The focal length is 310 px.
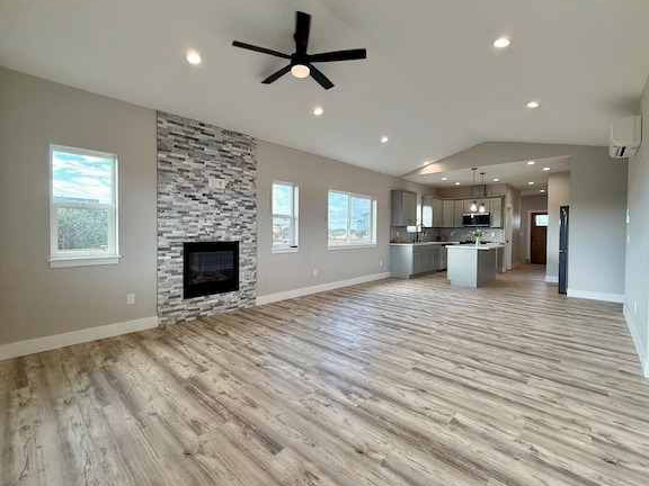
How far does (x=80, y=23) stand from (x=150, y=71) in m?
0.70

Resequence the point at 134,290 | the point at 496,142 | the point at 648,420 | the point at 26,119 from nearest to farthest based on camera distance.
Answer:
the point at 648,420, the point at 26,119, the point at 134,290, the point at 496,142

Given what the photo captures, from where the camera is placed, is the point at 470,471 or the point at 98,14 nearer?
the point at 470,471

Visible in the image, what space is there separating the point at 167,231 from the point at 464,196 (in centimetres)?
935

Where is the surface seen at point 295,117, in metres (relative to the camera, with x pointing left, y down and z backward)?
(0.43, -1.88, -4.64)

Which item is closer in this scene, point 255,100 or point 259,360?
point 259,360

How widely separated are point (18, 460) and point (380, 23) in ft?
13.3

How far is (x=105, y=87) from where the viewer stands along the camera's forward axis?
341 cm

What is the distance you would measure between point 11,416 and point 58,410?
0.24 meters

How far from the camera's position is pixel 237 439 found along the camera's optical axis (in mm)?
1819

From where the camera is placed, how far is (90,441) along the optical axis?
1.80 metres

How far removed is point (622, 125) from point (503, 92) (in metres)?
1.31

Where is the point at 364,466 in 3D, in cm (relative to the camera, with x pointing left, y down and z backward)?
(-21, 117, -161)

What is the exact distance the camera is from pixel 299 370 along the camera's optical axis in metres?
2.71

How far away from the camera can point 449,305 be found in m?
5.12

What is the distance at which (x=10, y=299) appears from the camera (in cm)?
302

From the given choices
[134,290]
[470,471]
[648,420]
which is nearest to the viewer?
[470,471]

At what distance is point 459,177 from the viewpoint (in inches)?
327

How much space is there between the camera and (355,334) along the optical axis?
12.1 feet

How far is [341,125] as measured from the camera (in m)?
5.12

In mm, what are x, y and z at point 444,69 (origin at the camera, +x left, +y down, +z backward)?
(-1380, -1999, -3566)

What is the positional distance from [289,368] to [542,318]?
376 cm

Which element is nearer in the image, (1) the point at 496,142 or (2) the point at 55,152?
(2) the point at 55,152
